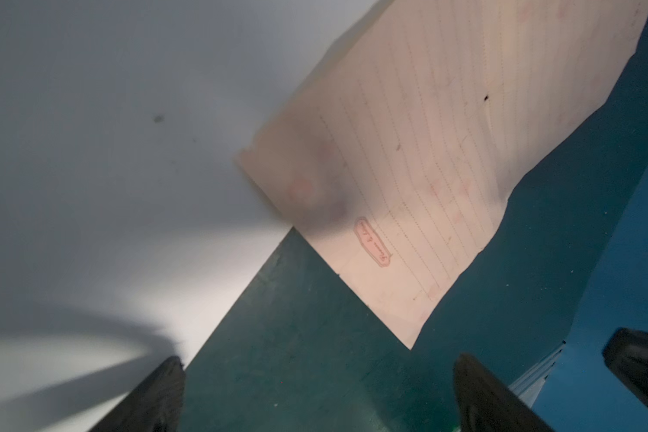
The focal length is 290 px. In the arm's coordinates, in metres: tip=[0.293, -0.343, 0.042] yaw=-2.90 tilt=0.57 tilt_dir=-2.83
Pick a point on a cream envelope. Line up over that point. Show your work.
Cream envelope: pixel (411, 164)
Where the gripper would land: (284, 306)
Offset right in the picture ≈ 0.061 m
Offset up in the picture ≈ 0.044 m
Picture right, in the arm's axes = (cos(yaw), sin(yaw)) = (cos(-2.90), sin(-2.90)) = (-0.971, -0.239)
Picture up, in the arm's axes = (-sin(yaw), cos(yaw)) = (0.239, -0.971)
Move = offset right * picture right + offset up * picture up = 0.061 * (-0.971, -0.239) + 0.044 * (0.239, -0.971) = (-0.049, -0.057) m
New position = tip + move = (0.293, -0.343) + (-0.049, -0.057) = (0.244, -0.400) m
Distance to move = sqrt((-0.049)^2 + (-0.057)^2) = 0.075 m
Lined up before the move (within 0.02 m)? 0.075 >= 0.02, so no
